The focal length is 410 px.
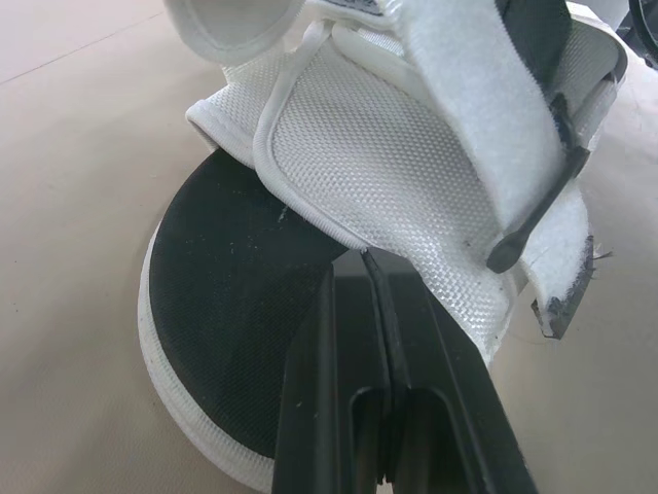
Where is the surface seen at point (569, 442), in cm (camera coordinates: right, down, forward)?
(5.7, 4.7, 9.5)

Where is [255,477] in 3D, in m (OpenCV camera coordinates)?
(-0.016, 0.047, 0.082)

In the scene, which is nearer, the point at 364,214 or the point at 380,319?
the point at 380,319

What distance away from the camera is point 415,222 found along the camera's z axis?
95 millimetres

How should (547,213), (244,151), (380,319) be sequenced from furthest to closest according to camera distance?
(244,151) > (547,213) > (380,319)

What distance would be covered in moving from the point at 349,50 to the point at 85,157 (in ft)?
0.351

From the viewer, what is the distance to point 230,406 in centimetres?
8.5

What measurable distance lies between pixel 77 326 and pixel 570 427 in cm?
12.9

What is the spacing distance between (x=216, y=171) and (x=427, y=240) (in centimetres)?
6.9

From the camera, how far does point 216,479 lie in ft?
0.281

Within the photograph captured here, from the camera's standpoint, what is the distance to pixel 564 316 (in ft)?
0.332

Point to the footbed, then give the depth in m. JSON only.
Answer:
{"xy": [221, 300], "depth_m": 0.099}

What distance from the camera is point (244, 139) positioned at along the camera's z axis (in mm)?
121

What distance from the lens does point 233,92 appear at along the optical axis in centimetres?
12.1

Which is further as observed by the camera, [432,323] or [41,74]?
[41,74]

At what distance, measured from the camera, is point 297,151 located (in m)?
0.106

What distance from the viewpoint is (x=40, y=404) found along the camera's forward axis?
93 millimetres

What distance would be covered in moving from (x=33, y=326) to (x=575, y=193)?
13.8cm
